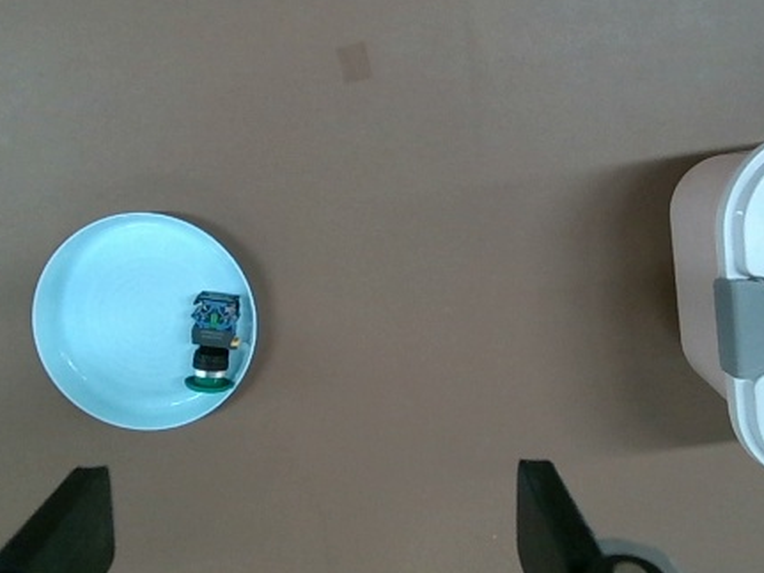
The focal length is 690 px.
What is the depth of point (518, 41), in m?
0.555
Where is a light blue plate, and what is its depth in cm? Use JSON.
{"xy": [117, 288], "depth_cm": 57.8}
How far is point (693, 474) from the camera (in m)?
0.600
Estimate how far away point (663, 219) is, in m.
0.573
